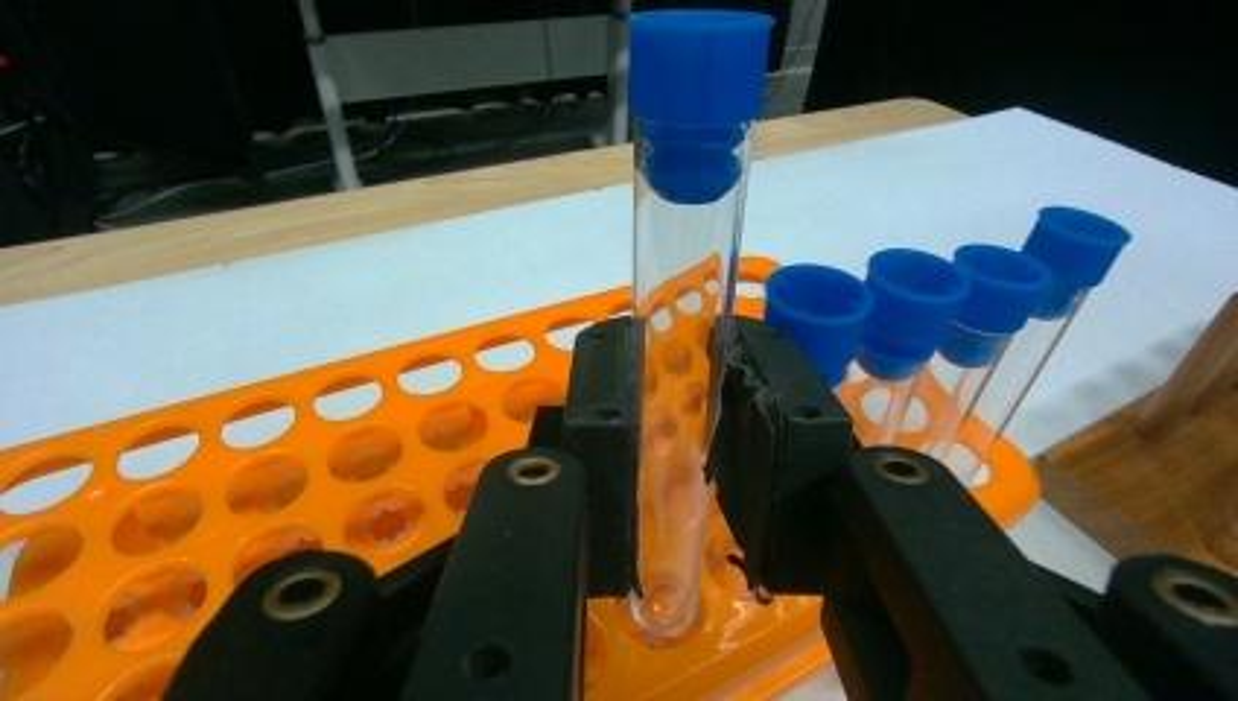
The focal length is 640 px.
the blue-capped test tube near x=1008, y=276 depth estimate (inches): 4.6
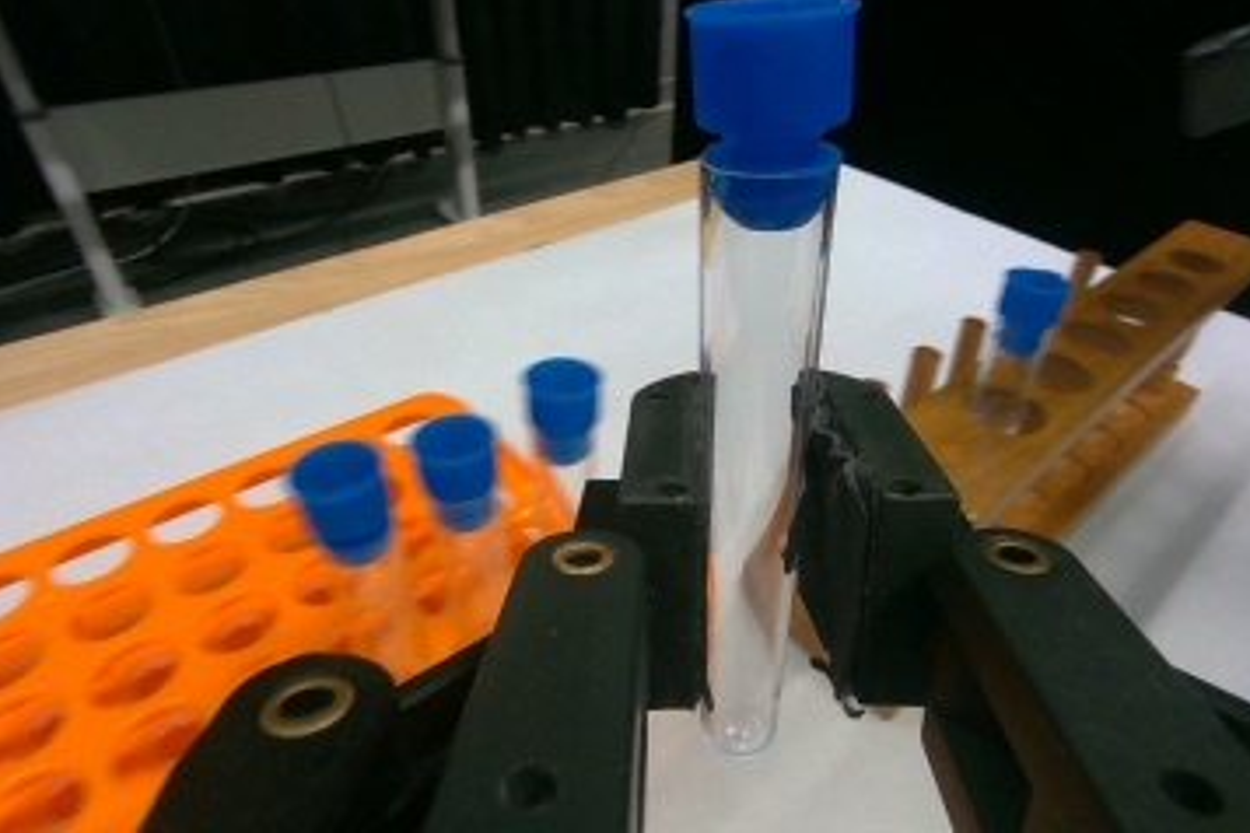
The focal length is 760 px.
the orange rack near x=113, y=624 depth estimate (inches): 7.4
